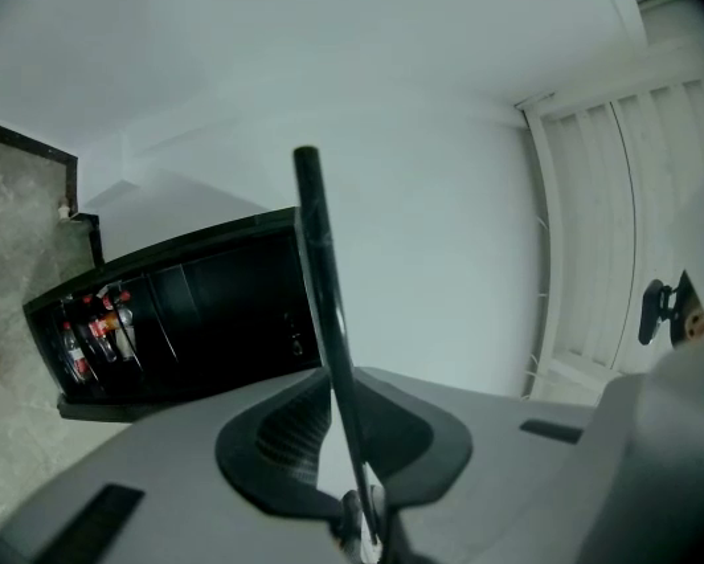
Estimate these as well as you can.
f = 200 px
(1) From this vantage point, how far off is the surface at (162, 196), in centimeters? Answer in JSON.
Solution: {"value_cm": 54.6}
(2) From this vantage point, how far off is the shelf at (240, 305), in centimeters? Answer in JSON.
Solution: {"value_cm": 62.6}
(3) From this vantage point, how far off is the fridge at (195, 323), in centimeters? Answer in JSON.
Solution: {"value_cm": 60.1}
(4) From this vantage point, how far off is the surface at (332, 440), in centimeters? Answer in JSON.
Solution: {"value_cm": 91.2}
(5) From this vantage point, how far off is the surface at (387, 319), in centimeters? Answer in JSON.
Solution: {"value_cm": 85.7}
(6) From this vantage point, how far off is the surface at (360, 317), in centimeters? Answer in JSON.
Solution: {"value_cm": 82.6}
